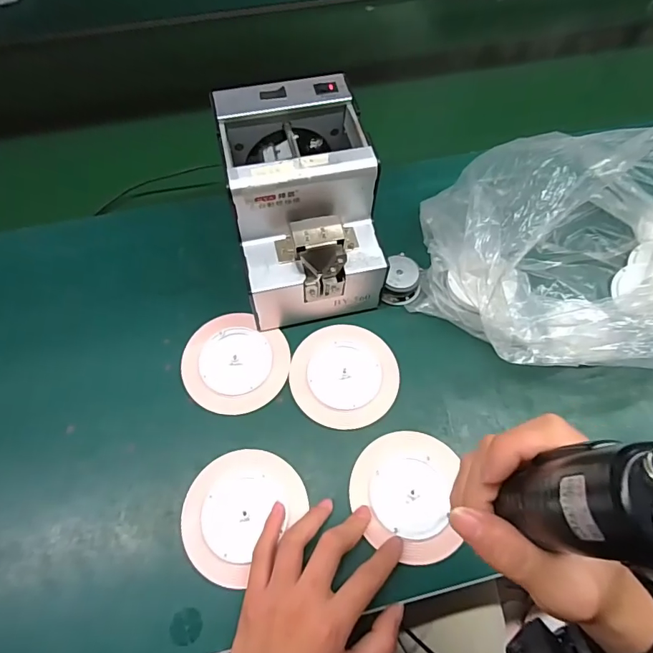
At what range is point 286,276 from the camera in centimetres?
39.7

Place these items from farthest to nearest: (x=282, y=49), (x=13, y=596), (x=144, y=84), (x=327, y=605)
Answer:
1. (x=282, y=49)
2. (x=144, y=84)
3. (x=13, y=596)
4. (x=327, y=605)

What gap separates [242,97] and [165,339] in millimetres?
238

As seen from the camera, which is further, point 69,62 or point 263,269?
point 69,62

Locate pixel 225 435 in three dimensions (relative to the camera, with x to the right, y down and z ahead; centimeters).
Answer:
(-9.1, 9.8, 41.6)

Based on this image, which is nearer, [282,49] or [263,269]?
[263,269]

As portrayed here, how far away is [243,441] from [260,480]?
0.128 feet

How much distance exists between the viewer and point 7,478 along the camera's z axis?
40.6 centimetres

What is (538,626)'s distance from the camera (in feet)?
0.94

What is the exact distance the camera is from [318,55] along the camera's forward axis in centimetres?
80.0

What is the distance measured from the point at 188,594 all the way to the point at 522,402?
1.075 feet

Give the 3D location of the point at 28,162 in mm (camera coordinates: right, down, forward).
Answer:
(-402, -222, 603)

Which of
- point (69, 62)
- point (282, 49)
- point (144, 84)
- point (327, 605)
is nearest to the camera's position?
point (327, 605)

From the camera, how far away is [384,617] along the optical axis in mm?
349

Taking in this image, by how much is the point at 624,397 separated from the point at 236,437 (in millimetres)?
366

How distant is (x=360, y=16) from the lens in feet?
2.50

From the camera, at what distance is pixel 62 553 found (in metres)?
0.37

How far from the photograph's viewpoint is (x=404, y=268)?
1.528 feet

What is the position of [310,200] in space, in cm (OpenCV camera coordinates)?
(-1.4, -10.8, 38.5)

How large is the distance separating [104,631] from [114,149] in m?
0.62

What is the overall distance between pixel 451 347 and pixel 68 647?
396mm

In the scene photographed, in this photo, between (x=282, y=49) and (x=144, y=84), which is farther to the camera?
(x=282, y=49)

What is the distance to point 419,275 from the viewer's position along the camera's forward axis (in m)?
0.47
